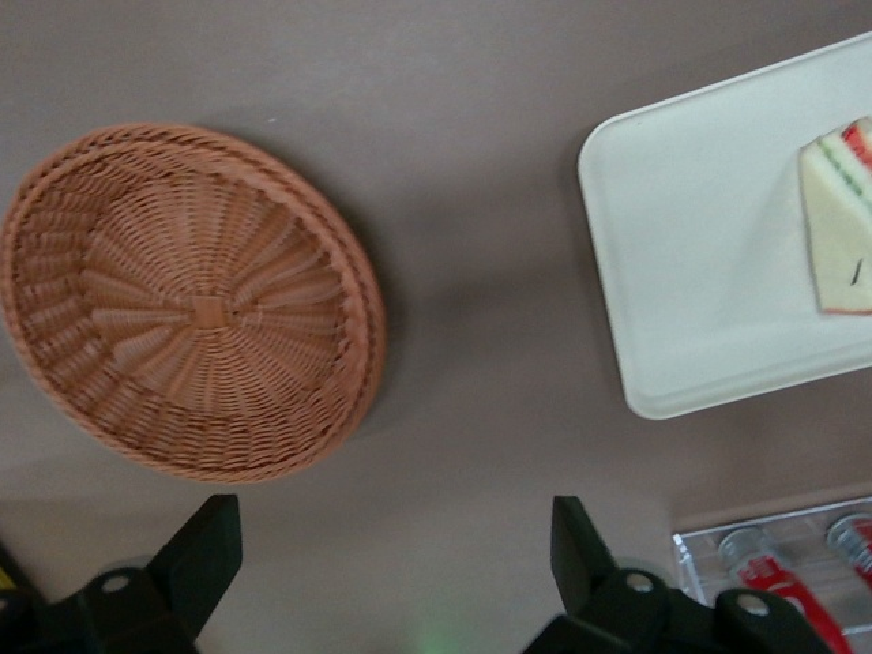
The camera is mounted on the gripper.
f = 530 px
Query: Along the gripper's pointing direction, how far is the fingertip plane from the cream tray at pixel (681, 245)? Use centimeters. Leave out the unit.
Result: 27.4
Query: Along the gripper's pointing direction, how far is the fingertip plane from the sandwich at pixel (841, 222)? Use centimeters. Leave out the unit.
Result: 26.5
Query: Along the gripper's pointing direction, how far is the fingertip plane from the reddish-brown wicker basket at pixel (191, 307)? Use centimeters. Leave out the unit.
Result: 28.4
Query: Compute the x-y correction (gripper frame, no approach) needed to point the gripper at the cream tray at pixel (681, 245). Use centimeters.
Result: 20.8 right; 7.9 up
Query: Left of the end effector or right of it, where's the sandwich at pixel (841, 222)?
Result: right
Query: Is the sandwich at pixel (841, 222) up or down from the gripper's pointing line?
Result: up
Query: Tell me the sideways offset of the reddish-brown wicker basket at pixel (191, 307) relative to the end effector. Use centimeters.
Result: 19.3 left
